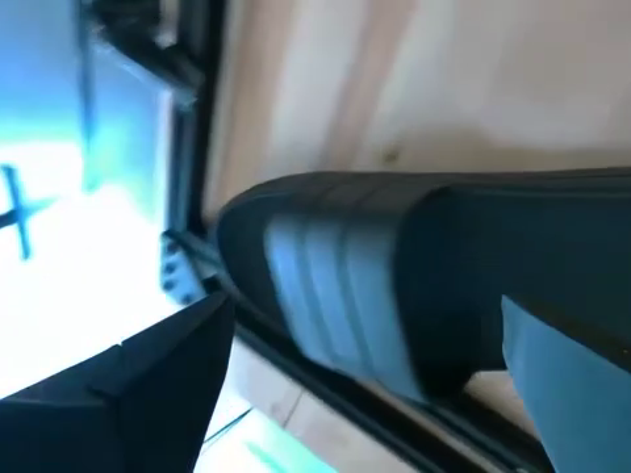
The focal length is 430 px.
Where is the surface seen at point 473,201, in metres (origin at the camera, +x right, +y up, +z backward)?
(0.066, 0.014, -0.174)

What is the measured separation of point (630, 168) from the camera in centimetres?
15.9

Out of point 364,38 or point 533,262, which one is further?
point 364,38

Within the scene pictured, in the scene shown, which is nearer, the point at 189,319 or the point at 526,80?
the point at 189,319

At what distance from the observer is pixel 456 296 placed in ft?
0.622

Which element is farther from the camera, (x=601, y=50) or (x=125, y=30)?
(x=125, y=30)

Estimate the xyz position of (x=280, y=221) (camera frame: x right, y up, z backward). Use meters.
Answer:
(-0.016, 0.007, -0.204)

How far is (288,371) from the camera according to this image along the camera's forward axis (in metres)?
0.337

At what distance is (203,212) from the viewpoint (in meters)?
0.315

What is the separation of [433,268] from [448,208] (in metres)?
0.026

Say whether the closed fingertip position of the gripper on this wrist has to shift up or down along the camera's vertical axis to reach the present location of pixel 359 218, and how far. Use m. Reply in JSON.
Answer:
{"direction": "up", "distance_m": 0.027}

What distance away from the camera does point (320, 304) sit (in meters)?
0.197

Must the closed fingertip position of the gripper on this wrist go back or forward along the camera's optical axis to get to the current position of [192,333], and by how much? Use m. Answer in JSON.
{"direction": "back", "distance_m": 0.028}

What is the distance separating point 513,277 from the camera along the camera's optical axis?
0.590 feet

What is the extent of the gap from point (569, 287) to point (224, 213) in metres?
0.180

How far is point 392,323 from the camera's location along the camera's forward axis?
0.563ft

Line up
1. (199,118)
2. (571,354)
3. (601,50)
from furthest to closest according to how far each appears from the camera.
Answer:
(199,118) > (601,50) > (571,354)

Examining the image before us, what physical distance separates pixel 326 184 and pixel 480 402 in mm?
170

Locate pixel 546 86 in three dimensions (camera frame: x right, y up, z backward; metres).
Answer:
(0.096, 0.063, -0.172)

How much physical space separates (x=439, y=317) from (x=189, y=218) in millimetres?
197

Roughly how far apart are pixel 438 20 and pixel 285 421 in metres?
0.349

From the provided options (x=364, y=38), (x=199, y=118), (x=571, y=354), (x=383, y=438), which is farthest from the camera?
(x=383, y=438)

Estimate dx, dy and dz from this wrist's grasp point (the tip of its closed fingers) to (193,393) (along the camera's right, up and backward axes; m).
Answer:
(-0.039, -0.010, 0.026)

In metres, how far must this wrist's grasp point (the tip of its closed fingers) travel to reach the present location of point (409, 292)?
0.068

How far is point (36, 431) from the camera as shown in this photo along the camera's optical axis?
45 millimetres

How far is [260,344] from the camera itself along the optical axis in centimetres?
33.8

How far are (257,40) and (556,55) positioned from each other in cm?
14.9
